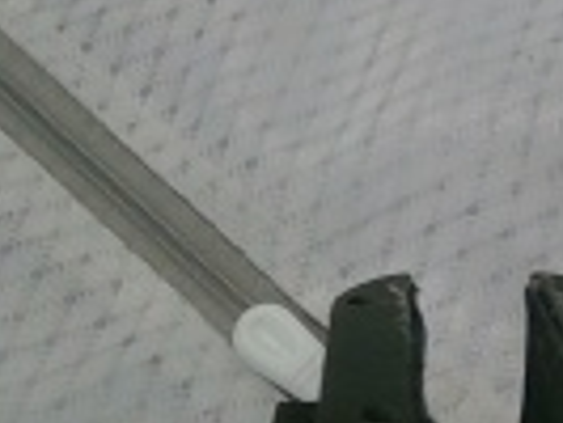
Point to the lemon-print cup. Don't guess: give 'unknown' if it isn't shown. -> unknown
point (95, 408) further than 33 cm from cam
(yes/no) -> no
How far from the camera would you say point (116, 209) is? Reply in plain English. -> Measured from the camera, point (116, 209) is 18.1 cm away.
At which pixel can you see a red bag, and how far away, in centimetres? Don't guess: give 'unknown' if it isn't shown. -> unknown
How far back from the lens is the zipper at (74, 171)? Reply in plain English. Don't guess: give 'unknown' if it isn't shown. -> In camera coordinates, the zipper at (74, 171) has a depth of 18.9 cm.
